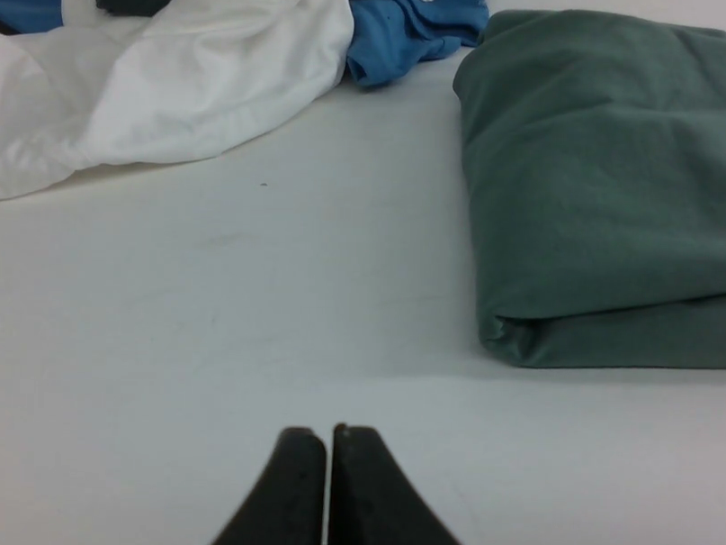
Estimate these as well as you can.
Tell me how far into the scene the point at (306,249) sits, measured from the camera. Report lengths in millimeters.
377 mm
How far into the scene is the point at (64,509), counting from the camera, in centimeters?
27.1 cm
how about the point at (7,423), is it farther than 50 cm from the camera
no
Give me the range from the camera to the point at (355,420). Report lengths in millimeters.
298 mm
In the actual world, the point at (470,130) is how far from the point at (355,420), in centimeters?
18.0 cm
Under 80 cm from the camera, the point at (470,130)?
yes
